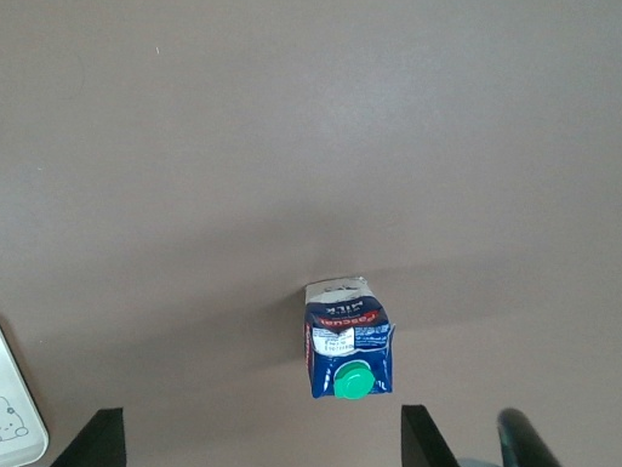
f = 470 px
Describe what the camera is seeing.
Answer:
A small carton sits on a plain greyish-brown surface, with soft shadows spreading around it. Part of a white object with rounded corners and a cartoon drawing shows at the left edge. Dark gripper parts poke in along the bottom.
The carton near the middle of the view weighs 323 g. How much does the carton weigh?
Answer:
The carton weighs 323 g.
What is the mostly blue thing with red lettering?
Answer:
A Pascual milk carton
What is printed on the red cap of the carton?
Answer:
The carton's cap is green, not red, and no print can be made out on it.
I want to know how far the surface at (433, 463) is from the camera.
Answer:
Approx. 11.6 cm.
